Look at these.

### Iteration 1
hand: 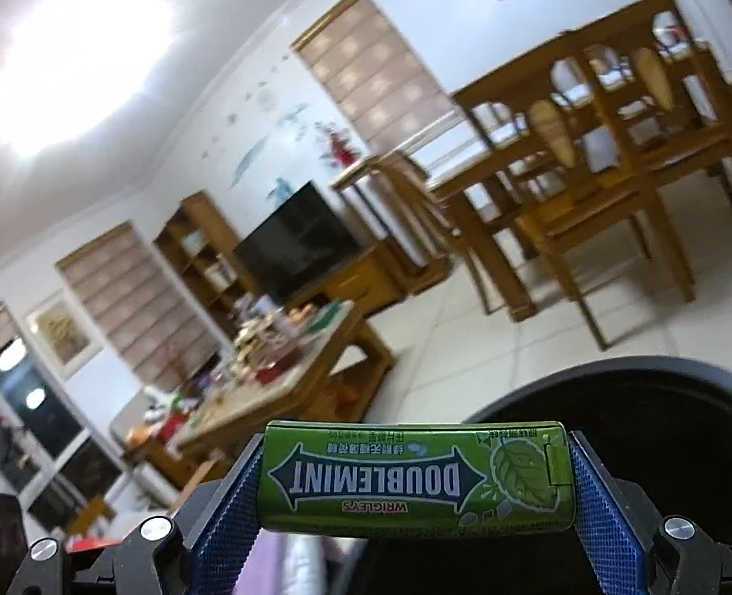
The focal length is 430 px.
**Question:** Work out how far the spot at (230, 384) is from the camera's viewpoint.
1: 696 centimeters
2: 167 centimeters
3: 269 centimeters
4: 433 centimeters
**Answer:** 3: 269 centimeters

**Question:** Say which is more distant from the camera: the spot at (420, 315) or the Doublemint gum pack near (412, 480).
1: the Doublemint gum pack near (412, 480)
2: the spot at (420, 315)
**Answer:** 2: the spot at (420, 315)

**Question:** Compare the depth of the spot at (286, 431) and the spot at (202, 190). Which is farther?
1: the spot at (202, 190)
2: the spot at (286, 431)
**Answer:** 1: the spot at (202, 190)

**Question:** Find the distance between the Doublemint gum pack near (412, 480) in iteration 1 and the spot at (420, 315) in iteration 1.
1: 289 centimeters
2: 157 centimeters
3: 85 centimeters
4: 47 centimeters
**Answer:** 1: 289 centimeters


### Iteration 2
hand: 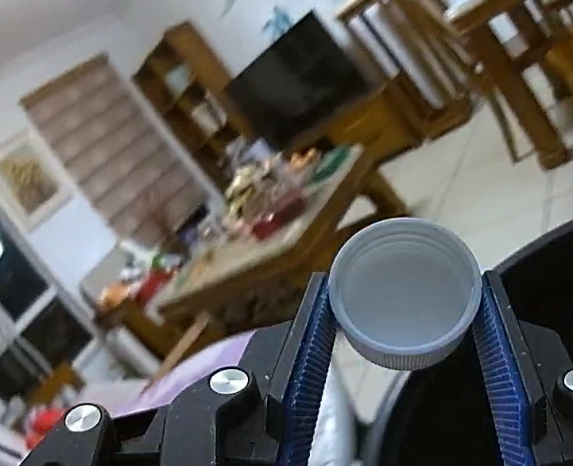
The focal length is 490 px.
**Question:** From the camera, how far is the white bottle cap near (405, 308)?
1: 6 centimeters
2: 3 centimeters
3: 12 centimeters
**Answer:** 3: 12 centimeters

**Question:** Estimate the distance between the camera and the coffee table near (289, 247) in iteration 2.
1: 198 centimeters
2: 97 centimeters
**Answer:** 1: 198 centimeters

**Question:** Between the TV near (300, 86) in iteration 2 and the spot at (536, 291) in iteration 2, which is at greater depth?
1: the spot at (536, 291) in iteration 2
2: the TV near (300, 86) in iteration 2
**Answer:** 2: the TV near (300, 86) in iteration 2

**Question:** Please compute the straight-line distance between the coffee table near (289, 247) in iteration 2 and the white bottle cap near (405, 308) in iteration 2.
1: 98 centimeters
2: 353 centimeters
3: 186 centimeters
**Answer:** 3: 186 centimeters

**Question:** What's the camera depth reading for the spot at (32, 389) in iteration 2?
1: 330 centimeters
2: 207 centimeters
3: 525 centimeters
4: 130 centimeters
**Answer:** 1: 330 centimeters

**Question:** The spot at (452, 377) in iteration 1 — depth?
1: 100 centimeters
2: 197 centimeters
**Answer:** 2: 197 centimeters

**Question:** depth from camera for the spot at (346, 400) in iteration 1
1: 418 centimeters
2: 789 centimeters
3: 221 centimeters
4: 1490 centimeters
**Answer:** 3: 221 centimeters

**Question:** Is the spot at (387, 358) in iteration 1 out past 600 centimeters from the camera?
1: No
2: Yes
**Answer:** 1: No

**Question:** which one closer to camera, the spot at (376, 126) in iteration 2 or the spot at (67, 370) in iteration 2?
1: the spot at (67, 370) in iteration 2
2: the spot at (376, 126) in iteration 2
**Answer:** 1: the spot at (67, 370) in iteration 2

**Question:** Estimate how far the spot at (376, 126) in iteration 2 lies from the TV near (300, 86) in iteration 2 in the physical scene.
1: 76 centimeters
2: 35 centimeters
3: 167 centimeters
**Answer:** 1: 76 centimeters

